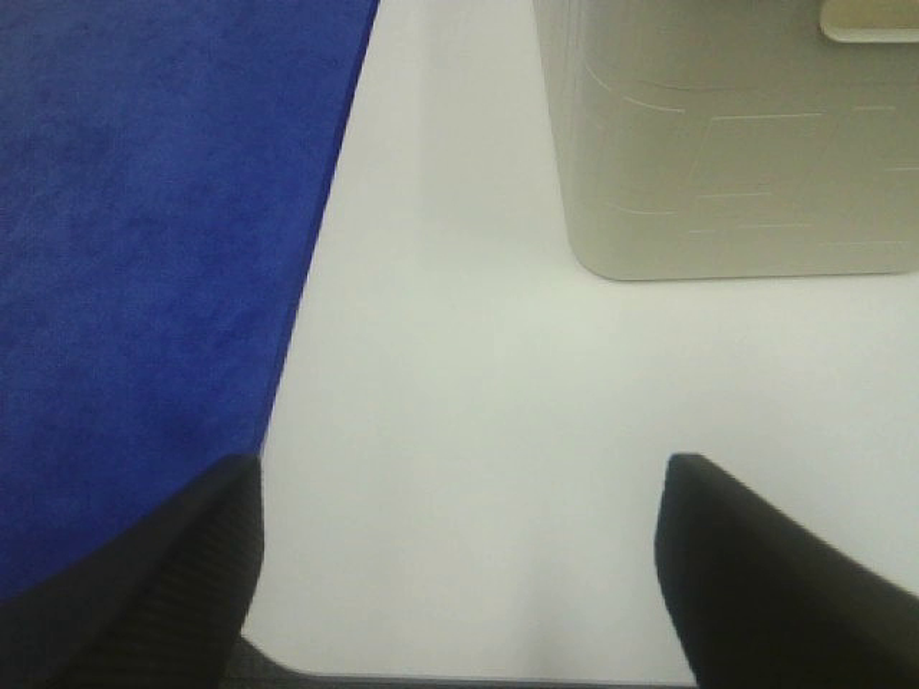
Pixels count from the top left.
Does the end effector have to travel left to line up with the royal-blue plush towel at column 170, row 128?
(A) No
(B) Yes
B
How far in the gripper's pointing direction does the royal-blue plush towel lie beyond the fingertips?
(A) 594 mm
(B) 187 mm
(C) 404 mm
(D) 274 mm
C
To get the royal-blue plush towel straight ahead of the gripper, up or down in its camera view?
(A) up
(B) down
A
